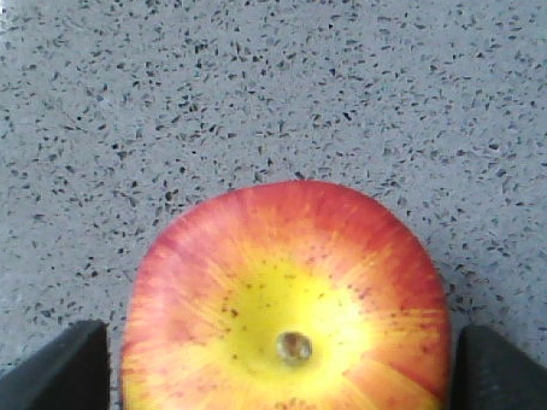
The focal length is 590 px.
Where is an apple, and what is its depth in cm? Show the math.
Location: (284, 356)
Edge pixels: (122, 353), (448, 353)
Size in pixels = 448 - 122 = 326 px
Actual size ~ 5.8 cm
Depth = focal length * actual size / size in pixels = 590 * 5.8 / 326 = 10.5 cm
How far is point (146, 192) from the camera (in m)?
0.182
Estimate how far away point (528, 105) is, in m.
0.195
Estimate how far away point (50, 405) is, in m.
0.097
